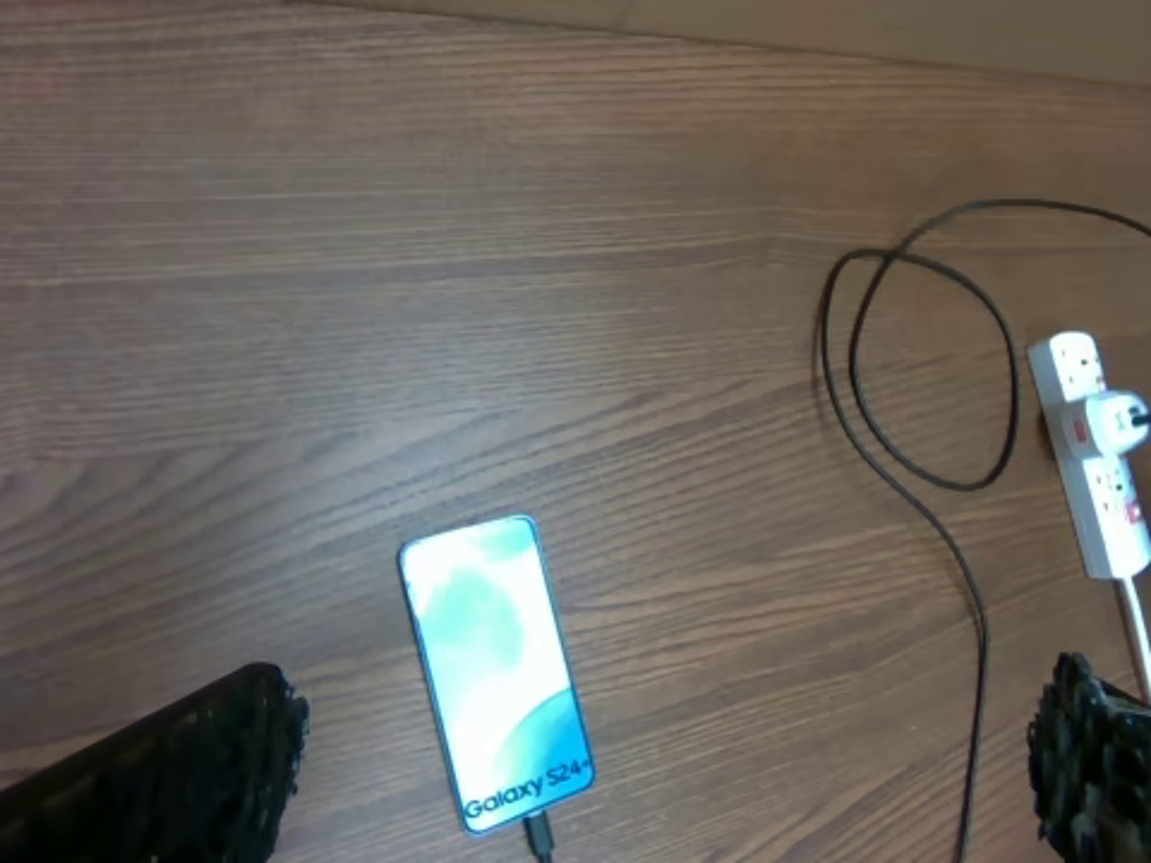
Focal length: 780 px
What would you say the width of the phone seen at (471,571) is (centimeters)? 7.3 centimeters
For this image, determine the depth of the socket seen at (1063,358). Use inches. 25.5 inches
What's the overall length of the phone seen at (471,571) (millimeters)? 159 millimeters
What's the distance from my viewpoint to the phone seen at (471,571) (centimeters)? 43.0 centimeters
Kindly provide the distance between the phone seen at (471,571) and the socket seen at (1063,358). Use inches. 19.9 inches
